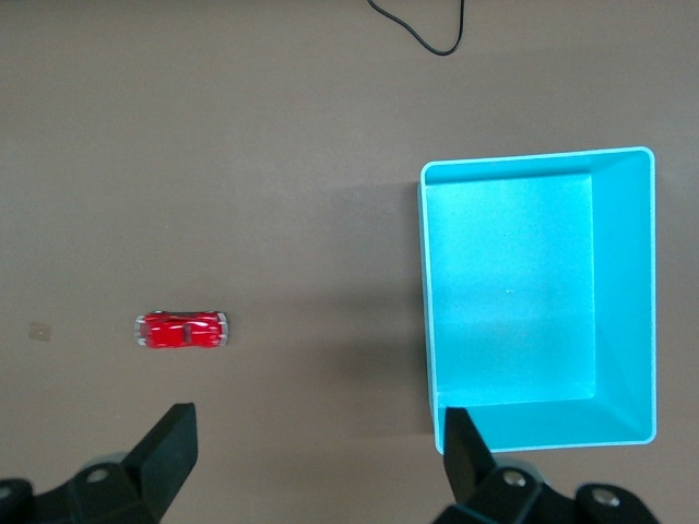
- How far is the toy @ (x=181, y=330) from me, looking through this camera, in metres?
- About 0.534 metres.
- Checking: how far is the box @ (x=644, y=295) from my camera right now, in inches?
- About 17.7 inches.
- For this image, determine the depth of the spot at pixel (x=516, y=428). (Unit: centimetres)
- About 49.6 centimetres.
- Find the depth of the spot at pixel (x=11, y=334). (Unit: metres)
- About 0.562 metres.
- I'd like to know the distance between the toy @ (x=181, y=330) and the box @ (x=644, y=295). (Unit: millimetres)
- About 539 millimetres.
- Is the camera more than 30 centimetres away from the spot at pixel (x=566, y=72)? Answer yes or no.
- Yes.
